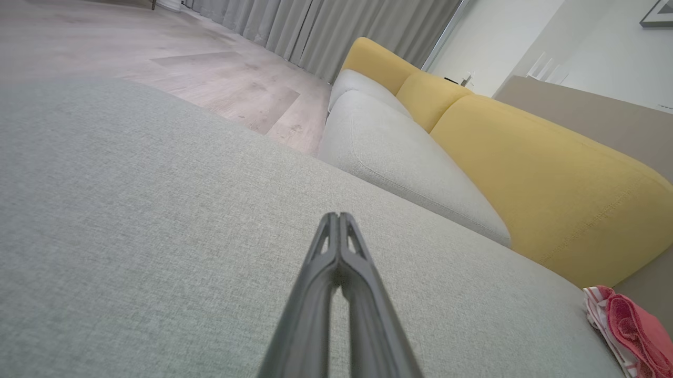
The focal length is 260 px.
Could you estimate how far the point at (215, 299) is from the camera?
A. 0.299 m
B. 0.080 m
C. 0.154 m
Answer: C
Based on this photo, what's the distance between the point at (217, 20) and the point at (554, 321)?
A. 3.946 m
B. 2.147 m
Answer: A
Check which of the point at (217, 20) and the point at (124, 310) is farther from the camera.
A. the point at (217, 20)
B. the point at (124, 310)
Answer: A
Could you estimate how far the point at (97, 197) is from the camera?
A. 0.170 m
B. 0.101 m
C. 0.286 m
Answer: A
I want to know how far the point at (554, 321) is from the camera.
A. 0.329 m
B. 0.173 m
Answer: A
Guess how far the point at (560, 79) is from the lens.
A. 1.558 m
B. 3.248 m
Answer: A
Estimate how far from the lens the point at (505, 351) is.
A. 0.487 m
B. 0.235 m
C. 1.011 m
D. 0.113 m
Answer: B
